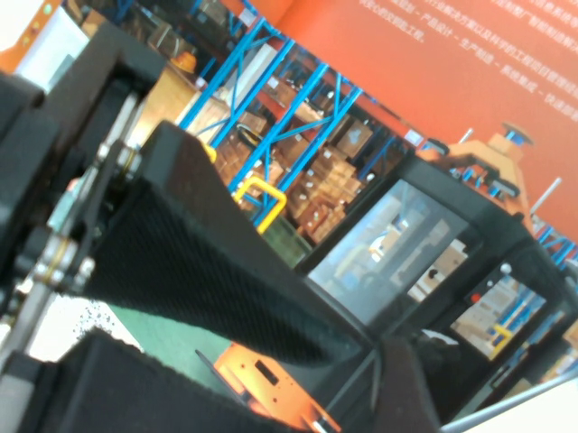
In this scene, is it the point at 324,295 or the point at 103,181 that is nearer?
the point at 103,181

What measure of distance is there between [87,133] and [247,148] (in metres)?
0.101

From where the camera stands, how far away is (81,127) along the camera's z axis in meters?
0.126

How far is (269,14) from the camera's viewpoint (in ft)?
0.729

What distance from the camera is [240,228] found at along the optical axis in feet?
0.446

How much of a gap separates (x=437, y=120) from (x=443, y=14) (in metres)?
0.040

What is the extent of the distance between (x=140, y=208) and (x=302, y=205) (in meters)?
0.104

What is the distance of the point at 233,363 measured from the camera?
0.213m

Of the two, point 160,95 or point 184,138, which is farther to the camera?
point 160,95

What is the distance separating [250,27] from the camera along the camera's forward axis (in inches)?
8.72

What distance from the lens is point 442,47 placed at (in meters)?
0.205

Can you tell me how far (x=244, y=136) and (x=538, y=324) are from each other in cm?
12.9

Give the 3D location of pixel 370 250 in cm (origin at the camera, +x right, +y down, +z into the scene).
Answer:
(3.1, 0.8, 20.6)

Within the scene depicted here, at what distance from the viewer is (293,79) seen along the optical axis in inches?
8.71

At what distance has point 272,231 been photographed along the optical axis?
22.2 cm

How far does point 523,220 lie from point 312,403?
9.9 cm

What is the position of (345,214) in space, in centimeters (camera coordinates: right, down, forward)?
(2.2, -0.6, 21.2)

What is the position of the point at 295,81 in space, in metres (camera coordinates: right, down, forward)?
(0.003, -0.059, 0.221)

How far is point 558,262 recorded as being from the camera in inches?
7.11

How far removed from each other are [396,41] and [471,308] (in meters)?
0.104
